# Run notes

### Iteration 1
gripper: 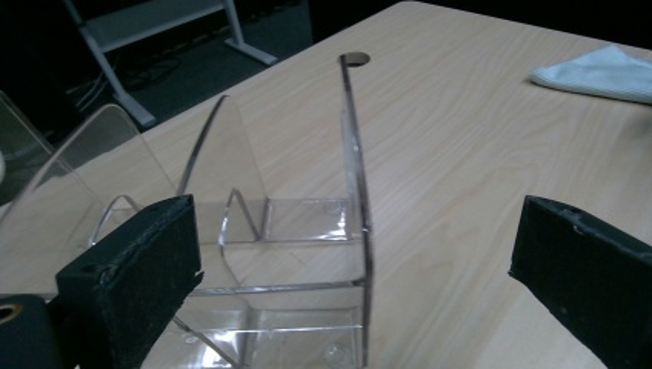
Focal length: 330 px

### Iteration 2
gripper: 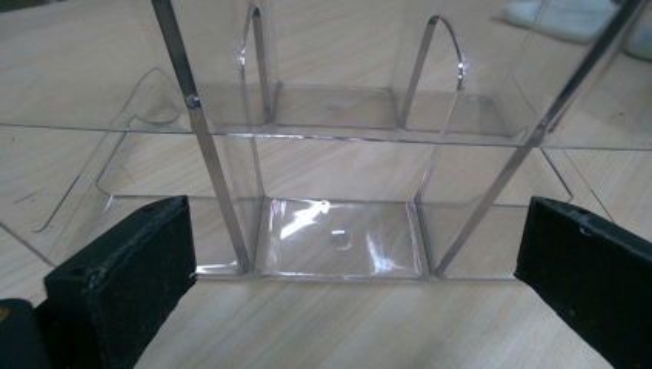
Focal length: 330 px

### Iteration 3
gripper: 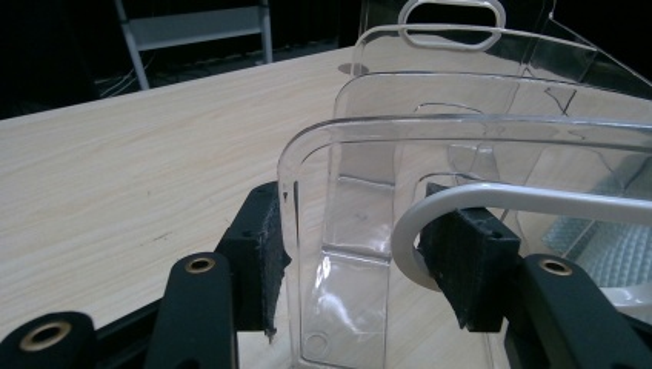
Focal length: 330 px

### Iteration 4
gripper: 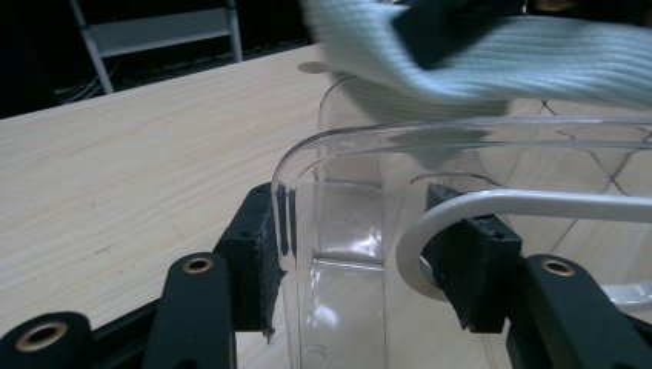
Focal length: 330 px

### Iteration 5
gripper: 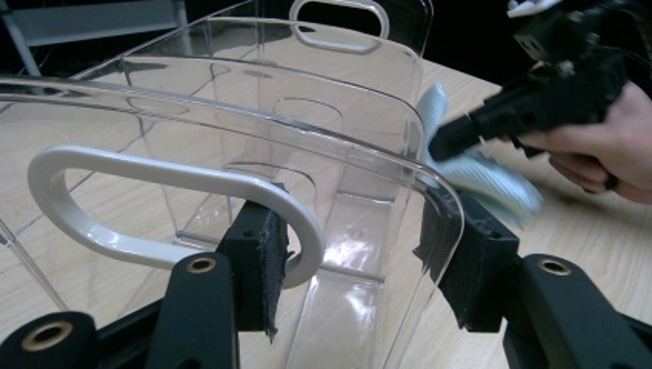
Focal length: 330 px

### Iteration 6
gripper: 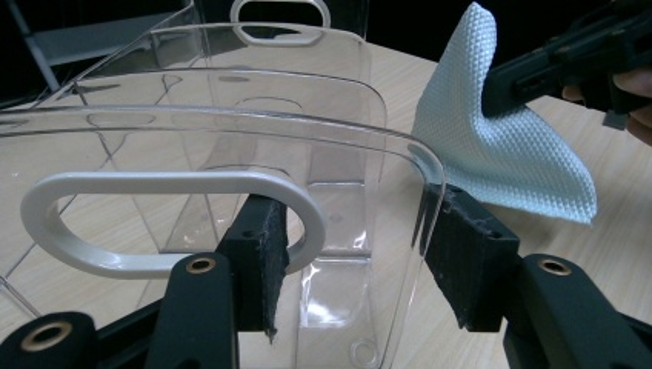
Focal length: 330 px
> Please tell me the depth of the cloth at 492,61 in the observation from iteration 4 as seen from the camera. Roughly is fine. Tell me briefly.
12 cm or so.
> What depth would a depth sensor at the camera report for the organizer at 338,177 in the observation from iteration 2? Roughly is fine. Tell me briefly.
19 cm.
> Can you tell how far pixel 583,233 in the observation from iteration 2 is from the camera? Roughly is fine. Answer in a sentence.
That's 7 cm.
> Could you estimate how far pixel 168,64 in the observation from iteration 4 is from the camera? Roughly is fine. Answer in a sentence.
It's roughly 208 cm from the lens.
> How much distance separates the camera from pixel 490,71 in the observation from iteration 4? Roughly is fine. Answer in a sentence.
Its depth is about 12 cm.
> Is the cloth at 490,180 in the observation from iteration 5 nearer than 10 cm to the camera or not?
no
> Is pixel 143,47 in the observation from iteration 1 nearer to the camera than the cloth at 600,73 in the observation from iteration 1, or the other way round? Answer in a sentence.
The cloth at 600,73 in the observation from iteration 1 sits closer.
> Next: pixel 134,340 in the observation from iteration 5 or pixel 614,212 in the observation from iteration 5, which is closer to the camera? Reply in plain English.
Pixel 134,340 in the observation from iteration 5, by the look of it.
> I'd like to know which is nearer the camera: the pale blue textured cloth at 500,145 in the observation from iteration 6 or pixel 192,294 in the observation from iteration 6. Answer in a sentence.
The closer one is pixel 192,294 in the observation from iteration 6.
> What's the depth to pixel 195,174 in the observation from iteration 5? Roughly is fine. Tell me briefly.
Depth: 8 cm.
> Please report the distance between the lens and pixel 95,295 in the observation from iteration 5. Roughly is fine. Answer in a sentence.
That's 20 cm.
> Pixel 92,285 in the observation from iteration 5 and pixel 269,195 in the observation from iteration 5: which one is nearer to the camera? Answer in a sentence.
Pretty sure it's pixel 269,195 in the observation from iteration 5.
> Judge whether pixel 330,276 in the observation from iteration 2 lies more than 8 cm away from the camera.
yes
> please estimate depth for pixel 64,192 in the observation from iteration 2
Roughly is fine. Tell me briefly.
Maybe 17 cm.
